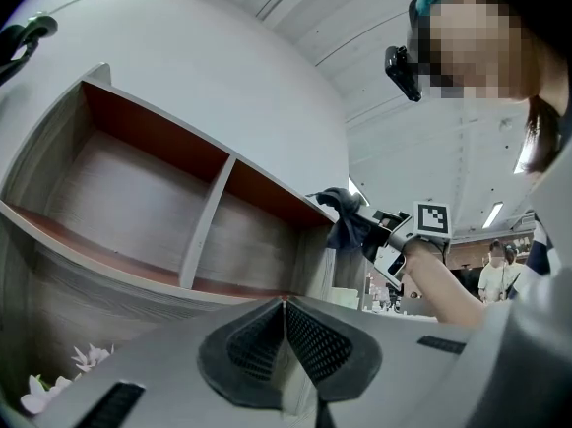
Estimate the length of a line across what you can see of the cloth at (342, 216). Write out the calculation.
Physical size ≈ 14.8 cm
Edges: (332, 187), (354, 248)
Apparent size = √((354 - 332)² + (248 - 187)²) = 65 px
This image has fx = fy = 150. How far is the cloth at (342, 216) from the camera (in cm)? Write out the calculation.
Depth = focal length · physical size / apparent size = 150 · 14.8 / 65 = 34.2 cm
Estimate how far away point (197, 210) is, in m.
0.292
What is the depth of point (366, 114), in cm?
142.0
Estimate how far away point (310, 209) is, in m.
0.342
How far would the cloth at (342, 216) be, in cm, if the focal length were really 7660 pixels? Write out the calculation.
Depth = focal length · physical size / apparent size = 7660 · 14.8 / 65 = 1744.1 cm
